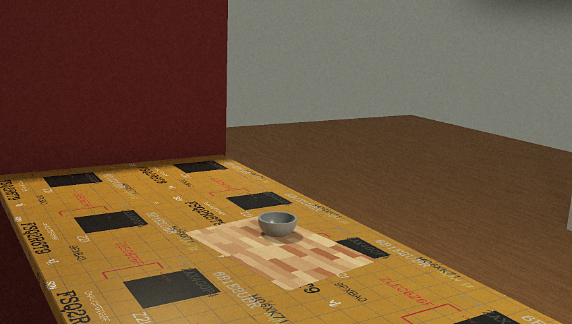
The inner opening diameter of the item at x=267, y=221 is 67 mm.
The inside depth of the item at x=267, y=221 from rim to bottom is 28 mm.
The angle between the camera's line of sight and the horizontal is 14 degrees.
